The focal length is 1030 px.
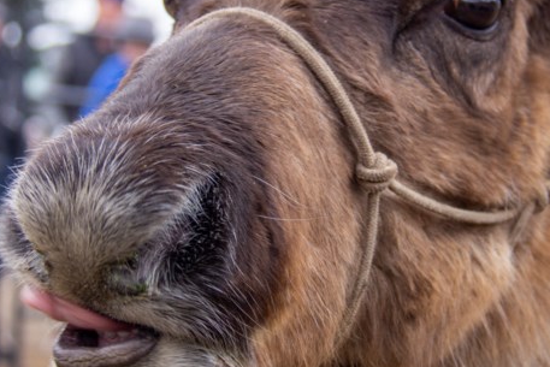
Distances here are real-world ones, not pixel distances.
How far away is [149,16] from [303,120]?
7308 mm

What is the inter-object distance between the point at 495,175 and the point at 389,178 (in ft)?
1.17

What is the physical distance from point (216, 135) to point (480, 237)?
0.81 m

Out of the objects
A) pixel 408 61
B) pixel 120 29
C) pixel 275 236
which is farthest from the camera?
pixel 120 29

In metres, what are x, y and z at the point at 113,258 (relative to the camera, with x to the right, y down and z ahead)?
(-0.28, 0.13, 1.82)

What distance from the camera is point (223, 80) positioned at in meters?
2.02

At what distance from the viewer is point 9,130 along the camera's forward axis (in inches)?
336

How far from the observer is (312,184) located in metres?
2.05

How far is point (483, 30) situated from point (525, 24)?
18 centimetres

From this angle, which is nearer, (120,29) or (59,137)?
(59,137)

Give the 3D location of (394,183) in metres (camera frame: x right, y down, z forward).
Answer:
(0.26, 0.00, 2.20)

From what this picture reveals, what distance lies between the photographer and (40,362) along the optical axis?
969cm

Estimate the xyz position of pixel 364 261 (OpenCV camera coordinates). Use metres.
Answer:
(0.19, 0.17, 2.21)

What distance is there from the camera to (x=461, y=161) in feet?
7.65

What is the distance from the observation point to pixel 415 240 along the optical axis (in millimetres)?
2294

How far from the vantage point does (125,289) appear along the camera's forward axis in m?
1.84

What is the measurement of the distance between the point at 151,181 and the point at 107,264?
0.16 metres

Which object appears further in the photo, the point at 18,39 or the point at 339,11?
the point at 18,39

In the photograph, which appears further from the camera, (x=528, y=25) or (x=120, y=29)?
(x=120, y=29)

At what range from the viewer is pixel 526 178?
2.47 metres

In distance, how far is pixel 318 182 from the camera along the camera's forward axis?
2066mm

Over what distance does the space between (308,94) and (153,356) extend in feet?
1.98

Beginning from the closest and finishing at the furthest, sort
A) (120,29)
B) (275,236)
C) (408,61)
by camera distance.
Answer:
(275,236) < (408,61) < (120,29)
